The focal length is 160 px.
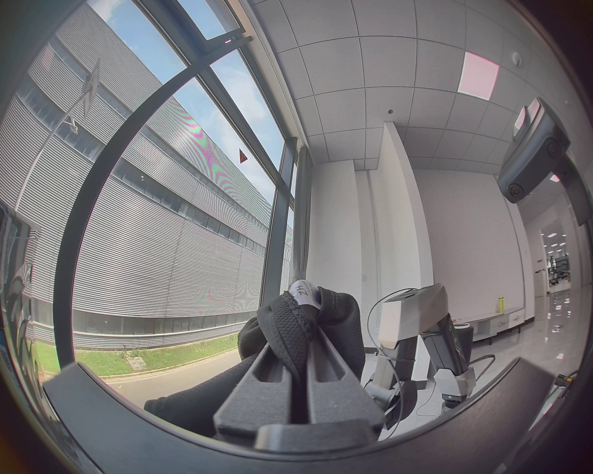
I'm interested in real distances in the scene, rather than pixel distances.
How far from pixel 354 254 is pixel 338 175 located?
4.082 feet

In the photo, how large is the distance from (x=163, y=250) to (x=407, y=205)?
194.9 cm

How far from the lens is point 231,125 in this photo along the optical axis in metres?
1.003

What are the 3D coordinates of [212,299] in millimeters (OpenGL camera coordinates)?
(-485, -366, -853)

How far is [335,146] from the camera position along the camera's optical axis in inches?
86.20

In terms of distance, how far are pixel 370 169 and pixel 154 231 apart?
293.6 centimetres

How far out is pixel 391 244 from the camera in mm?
1933

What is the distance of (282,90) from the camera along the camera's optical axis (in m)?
1.498

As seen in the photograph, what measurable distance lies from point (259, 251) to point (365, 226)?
5.022 feet

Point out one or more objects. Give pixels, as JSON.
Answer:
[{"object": "cloth", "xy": [291, 320]}]

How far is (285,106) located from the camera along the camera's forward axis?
5.533ft

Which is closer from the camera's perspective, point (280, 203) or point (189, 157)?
point (189, 157)

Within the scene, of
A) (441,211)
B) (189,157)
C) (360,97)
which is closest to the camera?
(189,157)

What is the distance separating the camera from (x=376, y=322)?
1657 mm

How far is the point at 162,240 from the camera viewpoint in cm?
59.7

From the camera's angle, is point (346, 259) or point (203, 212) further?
point (346, 259)

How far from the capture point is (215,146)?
0.879 meters

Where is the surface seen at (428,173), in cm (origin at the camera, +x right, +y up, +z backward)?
(249.3, 119.8, -235.4)
